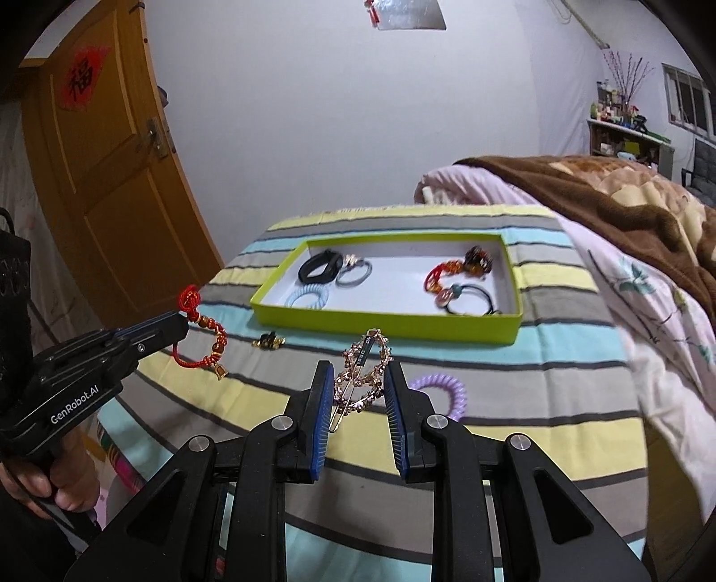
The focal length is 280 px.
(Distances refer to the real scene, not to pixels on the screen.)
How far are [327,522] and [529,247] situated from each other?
14.88 inches

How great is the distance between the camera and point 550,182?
51.1cm

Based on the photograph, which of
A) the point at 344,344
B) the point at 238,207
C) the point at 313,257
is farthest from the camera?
the point at 238,207

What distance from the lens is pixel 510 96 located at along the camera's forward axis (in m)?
1.116

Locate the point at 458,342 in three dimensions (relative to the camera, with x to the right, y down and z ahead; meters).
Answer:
(0.092, 0.038, 0.234)

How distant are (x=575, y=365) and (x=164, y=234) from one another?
131.7cm

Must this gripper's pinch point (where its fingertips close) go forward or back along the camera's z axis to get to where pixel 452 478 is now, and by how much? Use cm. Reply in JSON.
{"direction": "back", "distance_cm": 7.8}

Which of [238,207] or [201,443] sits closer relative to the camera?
[201,443]

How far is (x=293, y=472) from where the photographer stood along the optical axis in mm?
62

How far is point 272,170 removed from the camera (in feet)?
4.007

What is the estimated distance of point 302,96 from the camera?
1.027 m

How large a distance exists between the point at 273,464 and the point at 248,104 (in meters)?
1.439

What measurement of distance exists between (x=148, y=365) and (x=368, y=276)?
0.333 metres

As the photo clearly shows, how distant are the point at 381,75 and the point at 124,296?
175.2 centimetres

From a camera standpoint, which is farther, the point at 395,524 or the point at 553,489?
the point at 395,524

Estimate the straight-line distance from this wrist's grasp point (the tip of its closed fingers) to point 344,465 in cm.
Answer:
8.9

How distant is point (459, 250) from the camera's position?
0.331m

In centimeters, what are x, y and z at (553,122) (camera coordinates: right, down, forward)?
(136.5, -123.0, 123.0)

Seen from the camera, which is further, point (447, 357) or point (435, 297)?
point (435, 297)

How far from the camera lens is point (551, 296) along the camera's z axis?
0.239 m

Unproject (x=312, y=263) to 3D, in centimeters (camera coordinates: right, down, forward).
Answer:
(-6.1, -5.2, 38.2)

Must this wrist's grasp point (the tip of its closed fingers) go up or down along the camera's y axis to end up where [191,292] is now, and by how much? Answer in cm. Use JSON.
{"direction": "up", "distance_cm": 4.2}

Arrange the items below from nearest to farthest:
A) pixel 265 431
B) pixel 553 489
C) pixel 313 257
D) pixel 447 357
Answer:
pixel 553 489 < pixel 265 431 < pixel 447 357 < pixel 313 257

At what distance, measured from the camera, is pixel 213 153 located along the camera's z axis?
110.1 cm

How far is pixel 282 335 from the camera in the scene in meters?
0.294

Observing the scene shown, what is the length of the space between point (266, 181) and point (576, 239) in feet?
4.313

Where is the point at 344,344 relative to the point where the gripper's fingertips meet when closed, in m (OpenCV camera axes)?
(-0.012, 0.006, 0.136)
